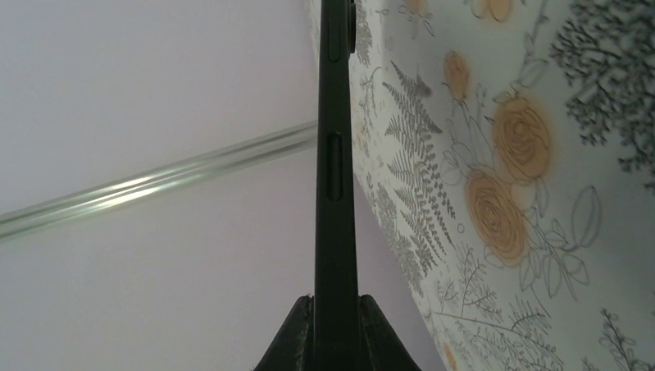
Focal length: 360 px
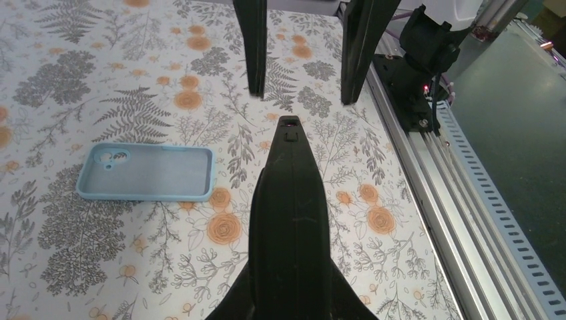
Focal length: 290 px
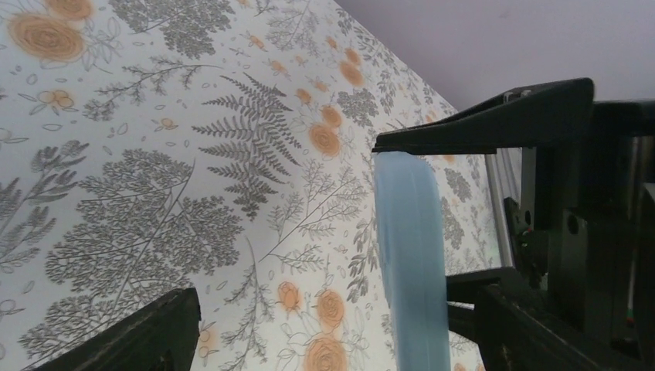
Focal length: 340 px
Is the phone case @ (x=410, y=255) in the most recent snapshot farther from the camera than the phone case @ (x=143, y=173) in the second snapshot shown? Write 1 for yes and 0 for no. 0
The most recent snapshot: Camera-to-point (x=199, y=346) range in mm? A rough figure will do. Approx. 85 mm
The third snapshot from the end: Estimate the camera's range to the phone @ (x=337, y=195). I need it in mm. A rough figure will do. Approx. 82 mm
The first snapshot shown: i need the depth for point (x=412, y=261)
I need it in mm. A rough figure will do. Approx. 295 mm
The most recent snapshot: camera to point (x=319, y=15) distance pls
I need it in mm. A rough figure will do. Approx. 482 mm
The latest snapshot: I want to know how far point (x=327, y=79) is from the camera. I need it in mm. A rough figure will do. Approx. 419 mm
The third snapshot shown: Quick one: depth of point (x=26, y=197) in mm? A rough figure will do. Approx. 185 mm
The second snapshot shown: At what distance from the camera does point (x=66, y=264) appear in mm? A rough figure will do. Approx. 288 mm
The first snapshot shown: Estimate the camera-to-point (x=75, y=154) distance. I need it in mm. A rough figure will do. Approx. 507 mm
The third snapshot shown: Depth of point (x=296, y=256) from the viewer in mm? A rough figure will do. Approx. 274 mm
